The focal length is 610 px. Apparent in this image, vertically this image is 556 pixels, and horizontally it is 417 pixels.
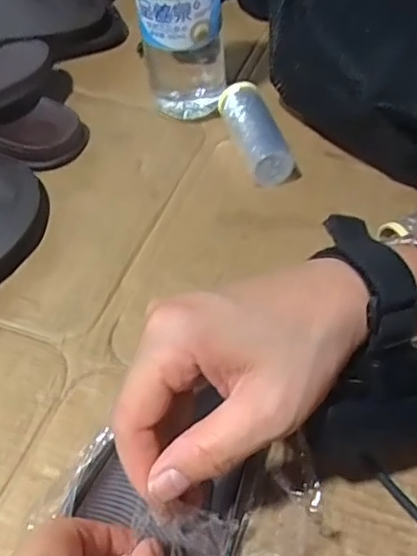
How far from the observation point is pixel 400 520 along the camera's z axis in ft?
1.03

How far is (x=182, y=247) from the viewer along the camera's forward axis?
42.7 centimetres

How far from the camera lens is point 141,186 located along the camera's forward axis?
1.532 feet

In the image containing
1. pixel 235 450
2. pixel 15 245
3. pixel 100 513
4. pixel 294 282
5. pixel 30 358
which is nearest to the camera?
pixel 235 450

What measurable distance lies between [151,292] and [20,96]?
0.21 m

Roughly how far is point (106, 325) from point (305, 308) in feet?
0.57

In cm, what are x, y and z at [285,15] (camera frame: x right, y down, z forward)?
(6.2, -21.1, 49.9)

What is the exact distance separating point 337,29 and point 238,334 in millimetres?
300

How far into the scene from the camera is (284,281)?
259 millimetres

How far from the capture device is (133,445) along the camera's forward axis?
240 mm

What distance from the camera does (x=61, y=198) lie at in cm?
45.8

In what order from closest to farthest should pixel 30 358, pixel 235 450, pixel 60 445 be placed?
pixel 235 450 → pixel 60 445 → pixel 30 358

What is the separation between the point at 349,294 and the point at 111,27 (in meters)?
0.44

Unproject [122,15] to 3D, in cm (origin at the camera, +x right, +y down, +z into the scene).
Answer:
(-8.4, -25.6, 60.7)

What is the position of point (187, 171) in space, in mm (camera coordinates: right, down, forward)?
(-16, -82, 476)

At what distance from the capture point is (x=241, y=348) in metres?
0.23

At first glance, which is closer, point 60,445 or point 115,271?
point 60,445

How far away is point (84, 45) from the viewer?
22.49 inches

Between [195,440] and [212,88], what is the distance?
367mm

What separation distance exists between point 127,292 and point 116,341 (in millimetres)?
39

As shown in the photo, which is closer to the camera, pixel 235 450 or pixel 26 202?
pixel 235 450

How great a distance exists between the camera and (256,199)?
459 millimetres
